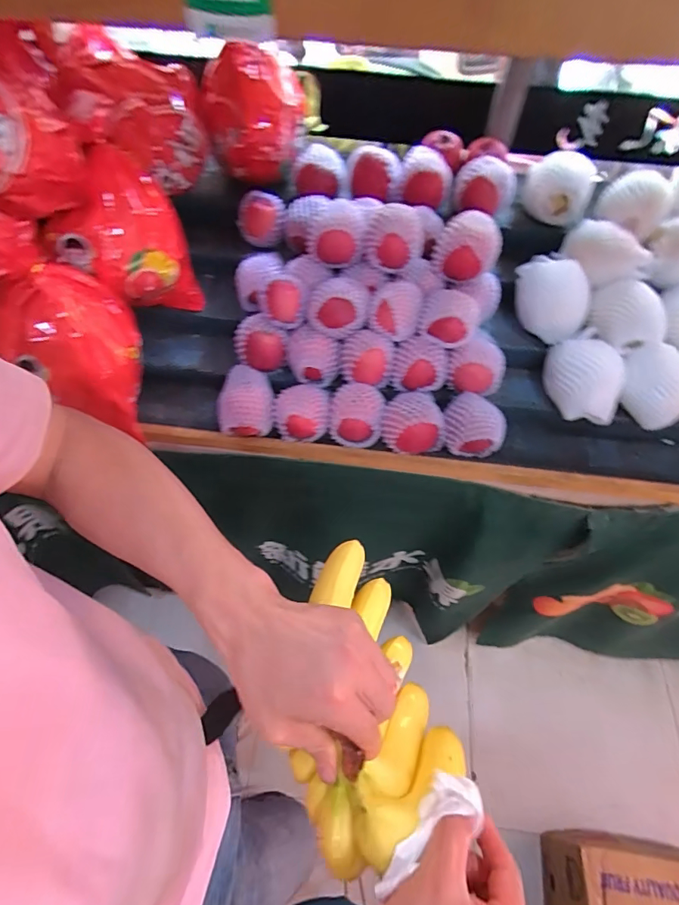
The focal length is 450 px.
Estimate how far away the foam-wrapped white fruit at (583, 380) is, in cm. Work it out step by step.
Edge pixels: (582, 335), (582, 419)
Actual span ~ 11.4 cm
Span in pixels = 419 - 335 = 84 px
Distance = focal length * actual span / span in pixels = 450 * 11.4 / 84 = 61.1 cm
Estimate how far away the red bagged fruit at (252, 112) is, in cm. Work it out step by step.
Edge pixels: (252, 43), (252, 184)
Actual span ~ 20.3 cm
Span in pixels = 184 - 43 = 141 px
Distance = focal length * actual span / span in pixels = 450 * 20.3 / 141 = 64.8 cm
